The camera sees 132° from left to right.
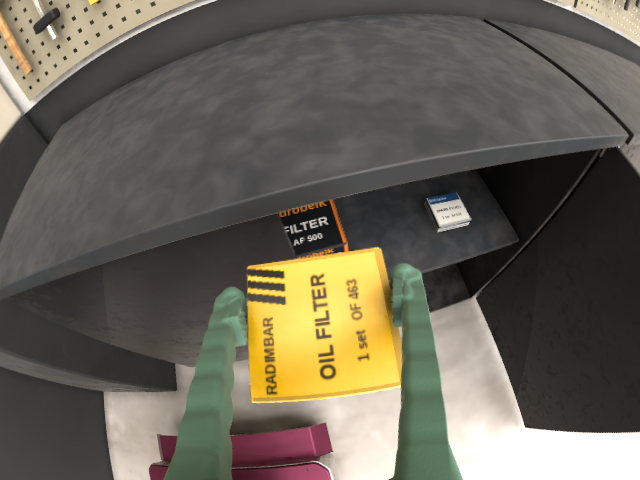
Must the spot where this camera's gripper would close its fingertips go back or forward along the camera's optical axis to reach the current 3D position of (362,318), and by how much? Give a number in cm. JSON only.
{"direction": "back", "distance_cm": 2.2}

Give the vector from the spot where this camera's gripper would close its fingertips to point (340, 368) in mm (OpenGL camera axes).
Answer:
(12, -34, 34)

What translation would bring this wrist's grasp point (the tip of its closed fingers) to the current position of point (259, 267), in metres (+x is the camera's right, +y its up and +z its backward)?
(-0.037, 0.017, -0.001)

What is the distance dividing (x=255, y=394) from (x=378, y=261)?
10.5 centimetres

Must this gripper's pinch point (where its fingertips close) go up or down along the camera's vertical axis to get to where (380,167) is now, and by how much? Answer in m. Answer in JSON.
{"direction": "up", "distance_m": 0.099}

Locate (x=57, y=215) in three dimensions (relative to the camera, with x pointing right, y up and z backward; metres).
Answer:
(-0.391, 0.037, -0.281)

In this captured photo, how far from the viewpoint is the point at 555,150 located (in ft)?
0.83

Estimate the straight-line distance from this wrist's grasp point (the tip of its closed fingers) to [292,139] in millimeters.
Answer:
172

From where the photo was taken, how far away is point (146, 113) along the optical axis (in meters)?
0.37

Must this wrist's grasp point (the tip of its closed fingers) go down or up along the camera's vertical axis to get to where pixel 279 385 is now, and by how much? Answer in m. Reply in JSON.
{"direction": "down", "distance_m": 0.044}

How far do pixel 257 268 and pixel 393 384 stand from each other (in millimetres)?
106

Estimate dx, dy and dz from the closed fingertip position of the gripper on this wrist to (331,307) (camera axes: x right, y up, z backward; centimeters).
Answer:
(0.8, -0.4, 1.6)

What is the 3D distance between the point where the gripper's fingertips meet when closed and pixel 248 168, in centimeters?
15.1

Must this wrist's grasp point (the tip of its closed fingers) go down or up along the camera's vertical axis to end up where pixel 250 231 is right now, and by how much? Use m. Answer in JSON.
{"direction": "up", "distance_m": 0.043}

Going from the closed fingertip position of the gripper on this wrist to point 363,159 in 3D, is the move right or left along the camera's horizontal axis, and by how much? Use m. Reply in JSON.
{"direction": "right", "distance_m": 0.041}

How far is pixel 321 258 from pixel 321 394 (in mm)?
80

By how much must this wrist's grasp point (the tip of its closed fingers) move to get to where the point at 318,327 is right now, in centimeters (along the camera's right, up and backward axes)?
(0.1, -1.4, 2.2)

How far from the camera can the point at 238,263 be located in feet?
1.16

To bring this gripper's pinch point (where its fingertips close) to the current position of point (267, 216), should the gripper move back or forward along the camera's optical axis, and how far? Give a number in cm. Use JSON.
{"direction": "forward", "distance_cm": 11.6}

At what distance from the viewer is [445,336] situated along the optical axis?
0.96 meters
